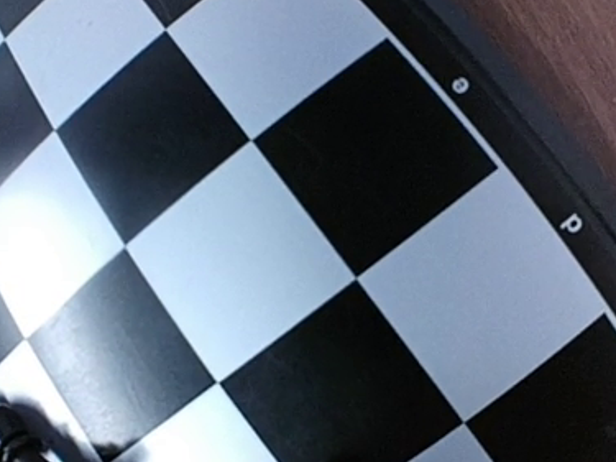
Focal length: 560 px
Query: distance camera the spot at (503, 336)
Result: Around 9.0 cm.
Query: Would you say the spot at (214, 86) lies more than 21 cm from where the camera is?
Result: No.
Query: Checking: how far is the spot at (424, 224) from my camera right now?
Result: Around 9.4 cm.
